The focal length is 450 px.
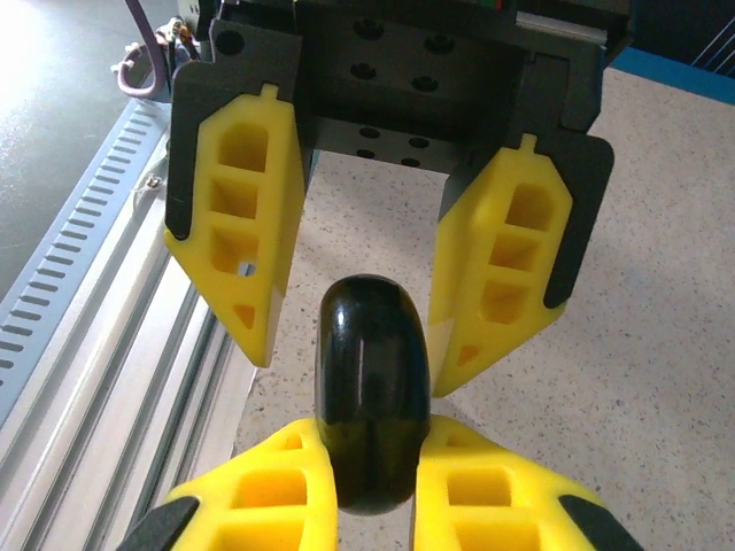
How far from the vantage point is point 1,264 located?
12.10 inches

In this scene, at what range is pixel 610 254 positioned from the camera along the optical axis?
0.427 meters

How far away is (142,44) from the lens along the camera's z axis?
0.431 metres

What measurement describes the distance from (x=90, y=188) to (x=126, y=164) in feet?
0.114

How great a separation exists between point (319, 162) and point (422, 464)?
0.366 m

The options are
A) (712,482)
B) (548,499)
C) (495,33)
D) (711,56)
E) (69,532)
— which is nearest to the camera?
(548,499)

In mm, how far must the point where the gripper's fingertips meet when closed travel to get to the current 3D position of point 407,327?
28

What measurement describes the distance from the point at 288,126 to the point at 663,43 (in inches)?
29.78

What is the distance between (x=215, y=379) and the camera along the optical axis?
30.0 centimetres

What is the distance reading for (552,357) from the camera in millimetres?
360

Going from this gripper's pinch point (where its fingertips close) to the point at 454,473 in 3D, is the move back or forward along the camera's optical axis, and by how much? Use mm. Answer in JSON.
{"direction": "back", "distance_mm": 23}

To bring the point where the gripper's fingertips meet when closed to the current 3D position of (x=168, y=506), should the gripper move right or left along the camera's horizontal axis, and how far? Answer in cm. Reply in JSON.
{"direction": "left", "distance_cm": 2.9}

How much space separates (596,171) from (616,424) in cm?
31.1

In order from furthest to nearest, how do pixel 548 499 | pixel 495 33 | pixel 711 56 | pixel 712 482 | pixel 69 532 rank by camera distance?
pixel 711 56 > pixel 712 482 > pixel 69 532 > pixel 495 33 > pixel 548 499

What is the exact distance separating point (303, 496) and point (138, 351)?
26.7cm

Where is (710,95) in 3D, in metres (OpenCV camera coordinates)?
(0.478, -0.259, 0.624)

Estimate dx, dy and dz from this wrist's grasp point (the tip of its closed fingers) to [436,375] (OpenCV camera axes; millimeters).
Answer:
(15, -11, 19)

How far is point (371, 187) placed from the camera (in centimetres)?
40.5

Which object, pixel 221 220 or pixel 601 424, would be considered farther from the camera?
pixel 601 424

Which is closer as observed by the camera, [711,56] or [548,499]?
[548,499]

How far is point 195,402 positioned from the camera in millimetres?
290

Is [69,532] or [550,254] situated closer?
[550,254]

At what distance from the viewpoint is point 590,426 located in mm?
339

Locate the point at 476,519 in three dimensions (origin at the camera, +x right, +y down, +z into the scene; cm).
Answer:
(1.4, 3.1, 5.7)

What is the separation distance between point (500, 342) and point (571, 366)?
291 mm

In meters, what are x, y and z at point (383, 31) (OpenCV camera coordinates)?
(0.003, -0.056, 0.100)

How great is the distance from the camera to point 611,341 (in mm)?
380
